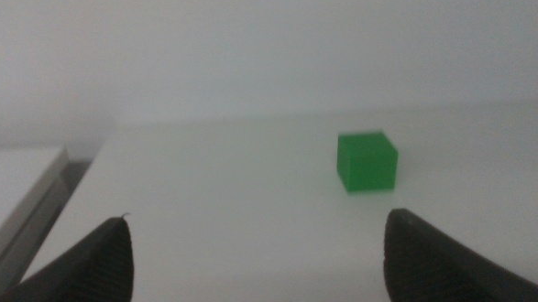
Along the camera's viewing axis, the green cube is forty-four centimetres out.
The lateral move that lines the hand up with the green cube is thirteen centimetres right.
